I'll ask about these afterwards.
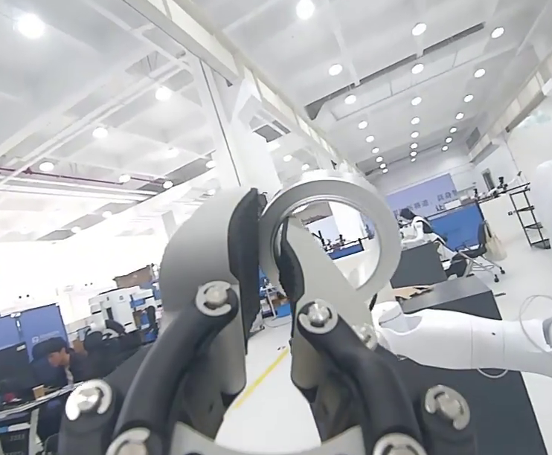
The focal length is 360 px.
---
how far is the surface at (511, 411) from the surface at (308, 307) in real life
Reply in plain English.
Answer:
Around 1.41 m.
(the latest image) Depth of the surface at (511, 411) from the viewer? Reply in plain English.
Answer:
The depth is 1.13 m.
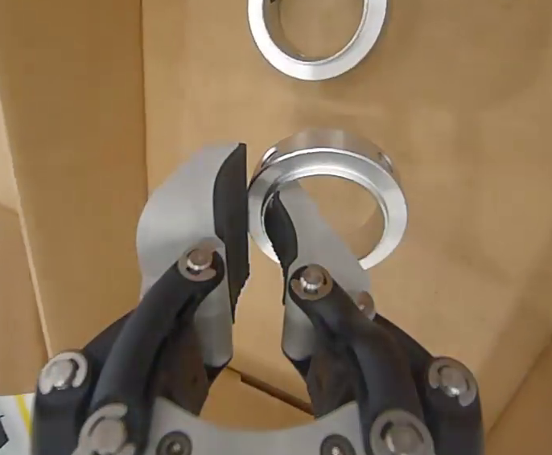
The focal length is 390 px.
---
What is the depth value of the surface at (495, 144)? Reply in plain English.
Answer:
0.14 m from the camera.
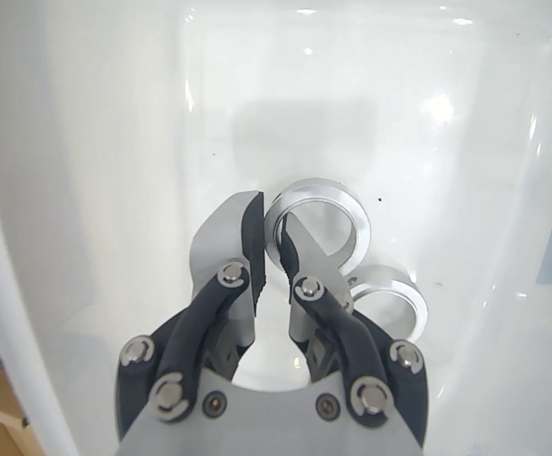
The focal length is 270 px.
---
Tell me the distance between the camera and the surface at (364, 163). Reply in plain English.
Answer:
About 0.13 m from the camera.
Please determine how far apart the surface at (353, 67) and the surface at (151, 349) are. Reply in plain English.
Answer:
~0.14 m
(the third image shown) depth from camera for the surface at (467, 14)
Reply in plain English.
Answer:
0.11 m, roughly.
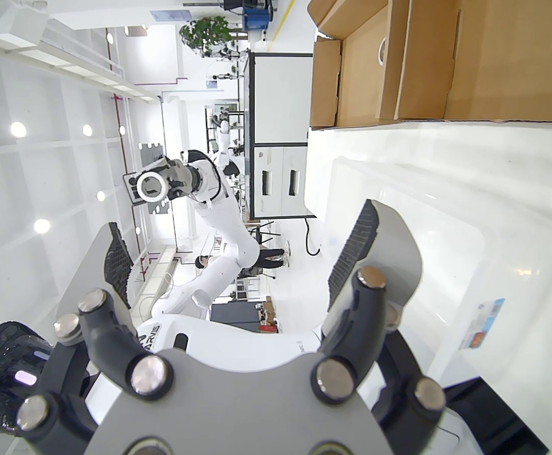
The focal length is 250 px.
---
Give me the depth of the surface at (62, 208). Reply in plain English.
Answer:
Its depth is about 4.00 m.
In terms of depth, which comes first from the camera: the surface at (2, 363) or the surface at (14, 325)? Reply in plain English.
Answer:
I'd say the surface at (2, 363).
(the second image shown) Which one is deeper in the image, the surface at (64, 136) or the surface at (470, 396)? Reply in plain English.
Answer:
The surface at (64, 136), it's more distant.
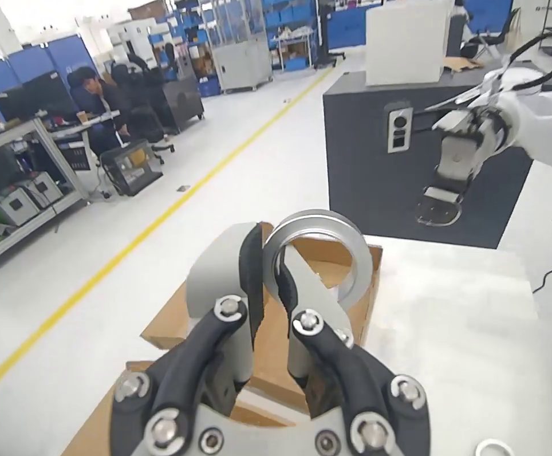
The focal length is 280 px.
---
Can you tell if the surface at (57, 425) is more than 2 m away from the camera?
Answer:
no
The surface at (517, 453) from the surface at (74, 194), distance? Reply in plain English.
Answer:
About 3.46 m, straight-line.
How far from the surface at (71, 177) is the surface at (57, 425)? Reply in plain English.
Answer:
My estimate is 2.40 m.
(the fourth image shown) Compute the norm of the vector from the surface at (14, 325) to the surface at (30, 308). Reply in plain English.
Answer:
4.60 m
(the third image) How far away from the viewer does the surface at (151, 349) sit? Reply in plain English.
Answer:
I'd say 0.07 m.
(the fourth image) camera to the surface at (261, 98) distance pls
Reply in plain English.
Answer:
It's about 0.95 m away.
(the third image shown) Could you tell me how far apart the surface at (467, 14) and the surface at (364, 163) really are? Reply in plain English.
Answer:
The distance is about 0.08 m.
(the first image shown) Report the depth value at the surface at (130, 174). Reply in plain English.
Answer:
About 7.45 m from the camera.
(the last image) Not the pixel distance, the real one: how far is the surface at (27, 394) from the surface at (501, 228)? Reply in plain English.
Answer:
Looks like 2.35 m.
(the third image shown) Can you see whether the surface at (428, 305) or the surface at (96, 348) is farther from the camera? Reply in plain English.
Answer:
The surface at (96, 348) is further.
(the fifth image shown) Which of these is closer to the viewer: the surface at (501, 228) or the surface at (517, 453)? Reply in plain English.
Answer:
I'd say the surface at (517, 453).
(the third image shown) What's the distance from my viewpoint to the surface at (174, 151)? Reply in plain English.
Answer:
It's roughly 0.14 m from the lens.
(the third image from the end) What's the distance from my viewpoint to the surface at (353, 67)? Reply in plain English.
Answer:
0.12 m from the camera.
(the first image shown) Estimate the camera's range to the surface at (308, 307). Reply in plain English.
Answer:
0.09 m.
